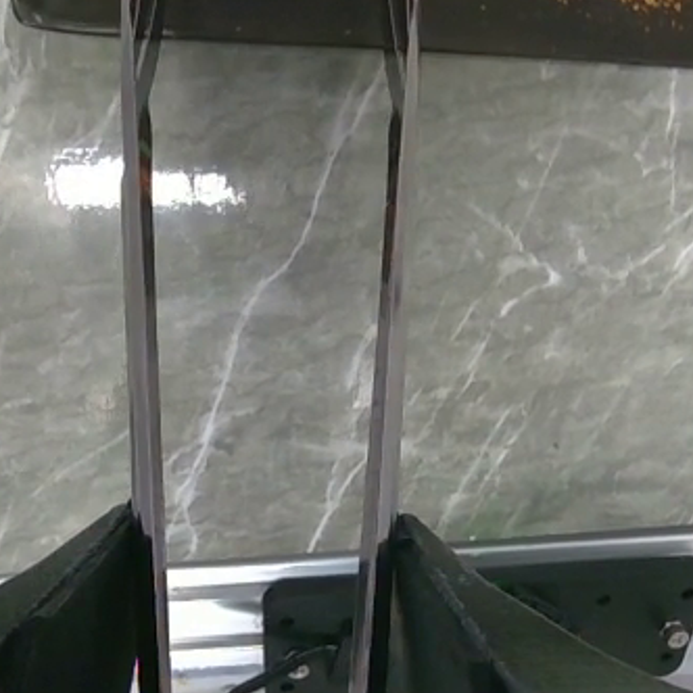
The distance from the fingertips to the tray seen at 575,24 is 17.0 cm.
